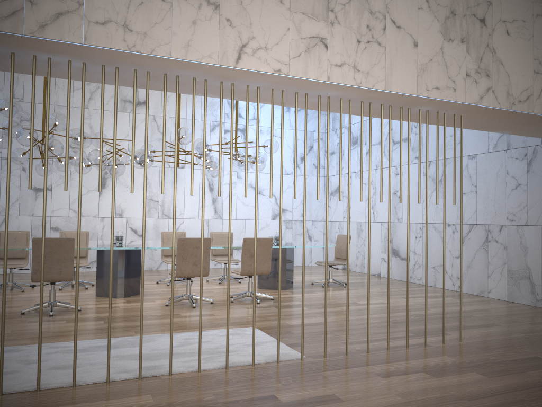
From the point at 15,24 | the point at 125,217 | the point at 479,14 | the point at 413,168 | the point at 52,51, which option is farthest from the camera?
the point at 125,217

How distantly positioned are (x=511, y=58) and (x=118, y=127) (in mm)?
8641

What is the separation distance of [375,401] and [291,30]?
3010 millimetres

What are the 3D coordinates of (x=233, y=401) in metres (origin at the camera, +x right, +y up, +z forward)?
(-0.26, -1.39, 3.29)

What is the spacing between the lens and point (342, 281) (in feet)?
30.7

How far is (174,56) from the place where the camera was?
359 cm

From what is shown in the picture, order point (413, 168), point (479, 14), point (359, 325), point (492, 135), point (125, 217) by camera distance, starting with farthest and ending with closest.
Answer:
point (125, 217)
point (413, 168)
point (492, 135)
point (359, 325)
point (479, 14)

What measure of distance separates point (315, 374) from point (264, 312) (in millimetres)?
2589

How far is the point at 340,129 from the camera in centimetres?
449

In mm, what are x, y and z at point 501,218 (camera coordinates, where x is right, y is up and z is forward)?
(3869, -244, 7879)

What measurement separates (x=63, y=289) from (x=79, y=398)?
537 cm

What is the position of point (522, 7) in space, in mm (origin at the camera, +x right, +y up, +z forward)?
(2757, 2152, 5152)

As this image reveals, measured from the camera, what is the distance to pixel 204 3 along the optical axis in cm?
370

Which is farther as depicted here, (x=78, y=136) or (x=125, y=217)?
(x=125, y=217)

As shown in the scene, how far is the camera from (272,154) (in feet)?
13.8

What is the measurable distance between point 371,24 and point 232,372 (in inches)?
131

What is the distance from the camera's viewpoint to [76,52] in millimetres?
3519

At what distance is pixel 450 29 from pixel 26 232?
24.6 ft

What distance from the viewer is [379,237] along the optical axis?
10902 millimetres

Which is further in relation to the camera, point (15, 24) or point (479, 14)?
point (479, 14)

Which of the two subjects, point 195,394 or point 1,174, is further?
point 1,174

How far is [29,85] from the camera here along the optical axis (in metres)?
10.4

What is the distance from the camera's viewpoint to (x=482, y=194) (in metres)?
8.24
